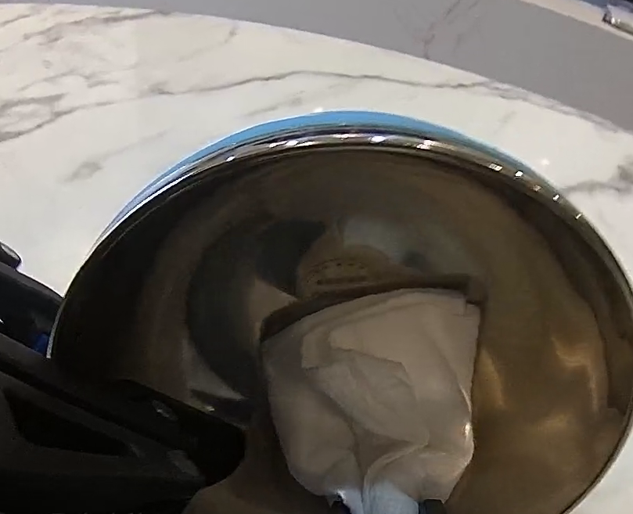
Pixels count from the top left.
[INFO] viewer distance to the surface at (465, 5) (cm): 124.9
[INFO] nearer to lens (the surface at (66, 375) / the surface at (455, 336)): surface at (66, 375)
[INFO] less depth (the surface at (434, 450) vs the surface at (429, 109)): surface at (434, 450)
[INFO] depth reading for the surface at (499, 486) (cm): 12.0
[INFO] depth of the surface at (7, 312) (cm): 12.9
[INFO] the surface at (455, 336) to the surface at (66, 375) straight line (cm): 7.4
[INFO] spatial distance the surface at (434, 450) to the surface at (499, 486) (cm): 2.2
